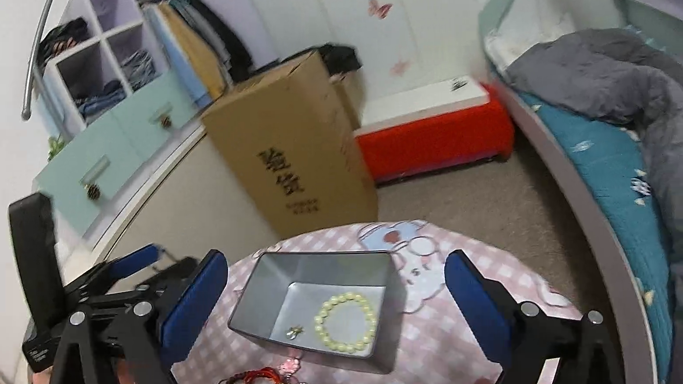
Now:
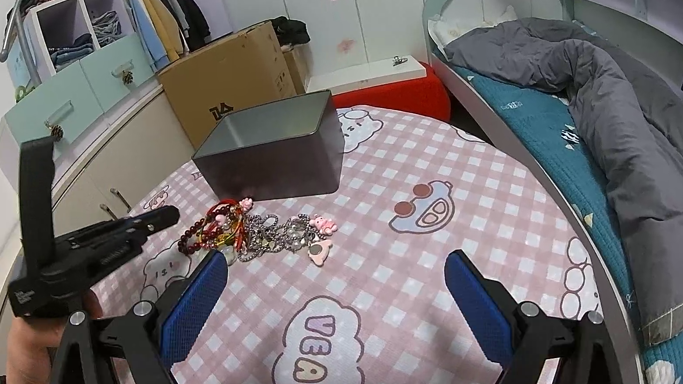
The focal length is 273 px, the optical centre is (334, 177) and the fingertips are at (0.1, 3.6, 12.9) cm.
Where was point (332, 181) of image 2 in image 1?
[389, 361]
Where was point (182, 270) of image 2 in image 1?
out of view
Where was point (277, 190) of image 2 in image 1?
[328, 359]
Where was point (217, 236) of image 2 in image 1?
out of view
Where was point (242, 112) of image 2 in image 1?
[293, 255]
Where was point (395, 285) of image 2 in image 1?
out of view
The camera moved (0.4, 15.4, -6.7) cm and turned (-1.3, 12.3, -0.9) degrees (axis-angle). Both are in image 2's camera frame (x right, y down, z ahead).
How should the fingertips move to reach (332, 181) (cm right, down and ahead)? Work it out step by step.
Same point in image 1: (389, 361)
Lens distortion: too large to triangulate
Depth by eye ≈ 25.9 cm
Right of the camera = (x - centre x) · depth / focal length = (332 - 334) · 25.9 / 273 = -0.2 cm
Down from the camera = (y - centre y) · depth / focal length = (181 - 177) · 25.9 / 273 = 0.4 cm
From the fingertips = (right, down, depth) - fingertips = (-0.2, 0.4, 25.9) - (0.1, 3.6, 12.9) = (-0.3, -3.2, 13.0) cm
Is that point where the fingertips would close? no
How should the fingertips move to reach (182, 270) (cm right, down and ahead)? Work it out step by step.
Same point in image 1: out of view, so can't triangulate
Depth by eye ≈ 23.3 cm
Right of the camera ≈ -15.5 cm
Down from the camera ≈ 9.4 cm
From the fingertips = (right, down, depth) - fingertips = (-15.5, 9.4, 23.3) - (0.1, 3.6, 12.9) = (-15.6, 5.8, 10.4) cm
Is that point where the fingertips would close? no
